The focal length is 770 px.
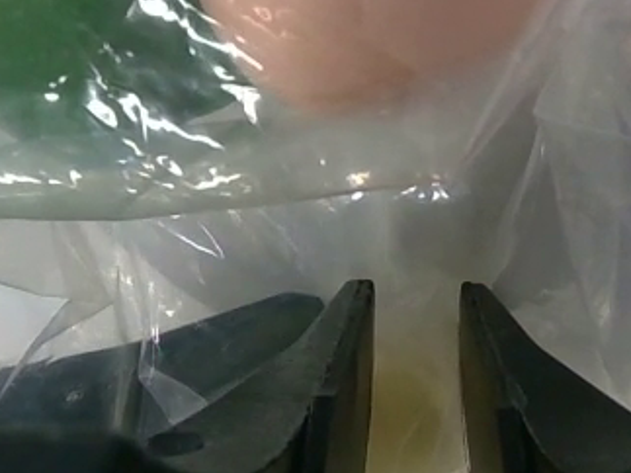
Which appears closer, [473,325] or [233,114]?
[473,325]

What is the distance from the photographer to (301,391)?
92 millimetres

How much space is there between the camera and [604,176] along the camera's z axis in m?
0.129

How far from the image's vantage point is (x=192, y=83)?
0.148 m

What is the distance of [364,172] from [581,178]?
4.0 centimetres

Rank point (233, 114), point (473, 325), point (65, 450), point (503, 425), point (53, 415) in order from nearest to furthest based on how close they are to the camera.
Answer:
point (65, 450), point (503, 425), point (473, 325), point (233, 114), point (53, 415)

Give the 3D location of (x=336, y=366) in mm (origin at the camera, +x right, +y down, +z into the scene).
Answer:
(3, 17, 100)

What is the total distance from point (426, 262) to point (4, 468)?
116mm

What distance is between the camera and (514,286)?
0.141 m

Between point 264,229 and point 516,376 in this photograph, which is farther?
point 264,229

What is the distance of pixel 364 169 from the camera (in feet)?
0.469

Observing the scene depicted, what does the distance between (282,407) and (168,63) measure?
0.274ft

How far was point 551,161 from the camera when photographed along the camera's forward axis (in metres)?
0.130

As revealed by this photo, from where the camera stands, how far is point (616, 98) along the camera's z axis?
0.126 m

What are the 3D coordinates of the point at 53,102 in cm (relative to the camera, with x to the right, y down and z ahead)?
(-5.1, -2.7, 15.8)

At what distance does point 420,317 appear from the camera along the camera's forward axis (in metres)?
0.151

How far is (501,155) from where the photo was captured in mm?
135

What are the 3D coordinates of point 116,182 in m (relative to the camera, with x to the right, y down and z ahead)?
(-0.039, -0.011, 0.157)

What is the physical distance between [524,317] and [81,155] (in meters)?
0.092

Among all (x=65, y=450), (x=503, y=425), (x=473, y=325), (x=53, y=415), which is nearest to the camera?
(x=65, y=450)

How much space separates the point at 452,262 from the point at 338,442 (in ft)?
0.192

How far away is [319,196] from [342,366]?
51mm
